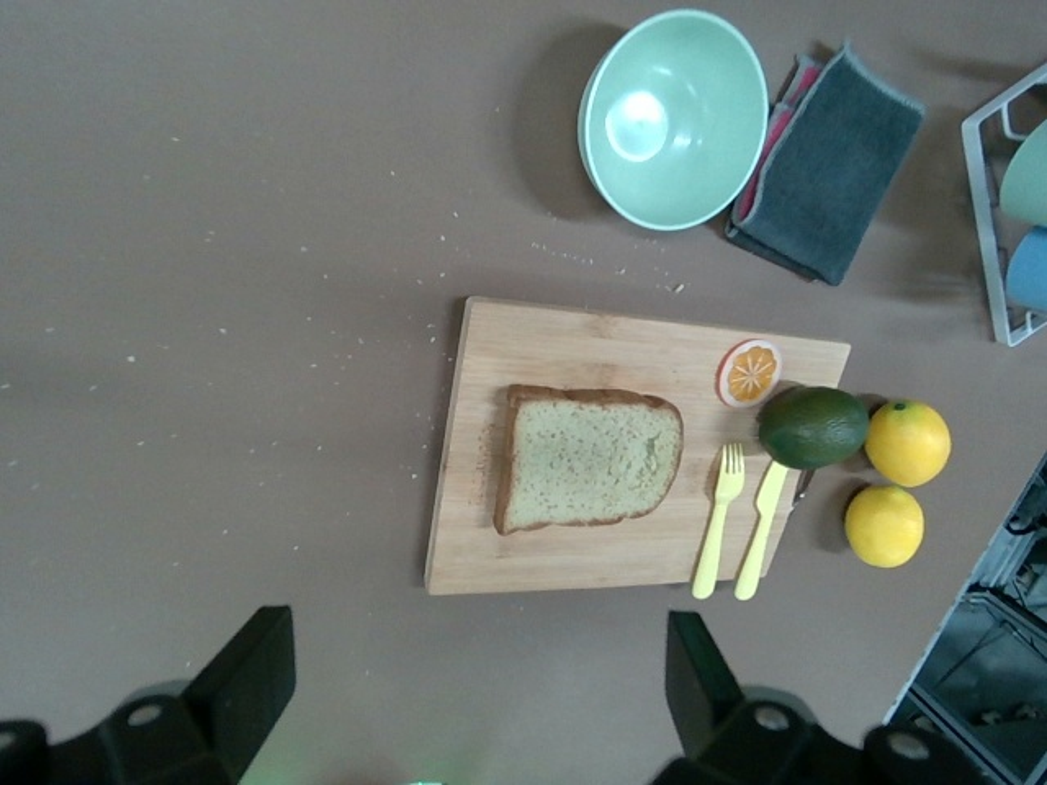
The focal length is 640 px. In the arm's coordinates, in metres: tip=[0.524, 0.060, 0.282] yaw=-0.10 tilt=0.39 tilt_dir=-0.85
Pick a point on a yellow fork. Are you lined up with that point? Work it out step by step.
Yellow fork: at (718, 515)
Going straight down, the gripper lands at: (379, 333)
Gap right in the image ≈ 0.270 m
Gap up in the image ≈ -0.186 m
Image right, in the arm's axes = (cos(yaw), sin(yaw)) = (cos(-0.10), sin(-0.10)) = (0.995, -0.100)
Image up, in the arm's axes = (-sin(yaw), cos(yaw)) = (0.100, 0.995)
Move = gap right × image right + gap up × image up = 0.270 × (0.995, -0.100) + (-0.186) × (0.100, 0.995) = (0.250, -0.212) m
New position = tip + move = (0.524, 0.060) + (0.250, -0.212) = (0.774, -0.152) m
Distance to move = √(0.250² + (-0.212)²) = 0.328 m
Lined up (within 0.02 m)? 0.328 ≥ 0.02, so no
